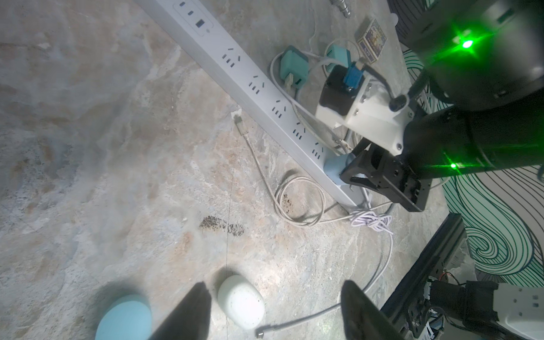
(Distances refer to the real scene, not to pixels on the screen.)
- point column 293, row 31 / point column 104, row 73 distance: 0.294 m
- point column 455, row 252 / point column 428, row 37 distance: 0.653 m
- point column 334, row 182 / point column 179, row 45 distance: 0.278 m
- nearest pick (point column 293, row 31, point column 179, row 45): Point column 179, row 45
